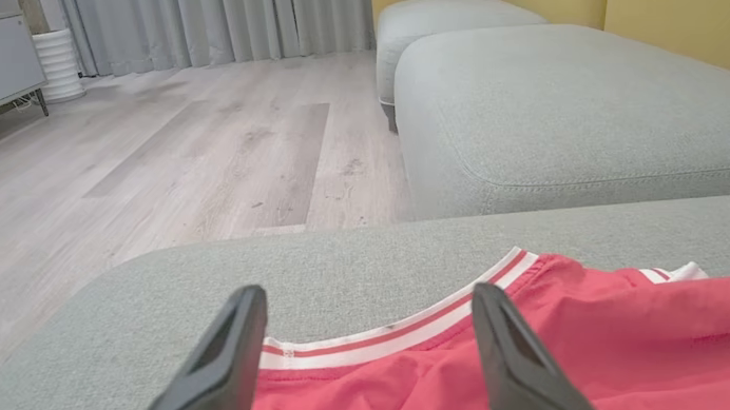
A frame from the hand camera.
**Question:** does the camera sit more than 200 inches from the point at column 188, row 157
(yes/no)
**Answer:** No

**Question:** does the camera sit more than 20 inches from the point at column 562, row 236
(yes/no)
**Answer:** No

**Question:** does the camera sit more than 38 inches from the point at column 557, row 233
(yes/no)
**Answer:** No

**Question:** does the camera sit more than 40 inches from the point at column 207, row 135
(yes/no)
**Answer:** Yes

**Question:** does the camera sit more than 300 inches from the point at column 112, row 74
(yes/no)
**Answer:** No

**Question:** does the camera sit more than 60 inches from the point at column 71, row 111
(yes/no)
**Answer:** Yes

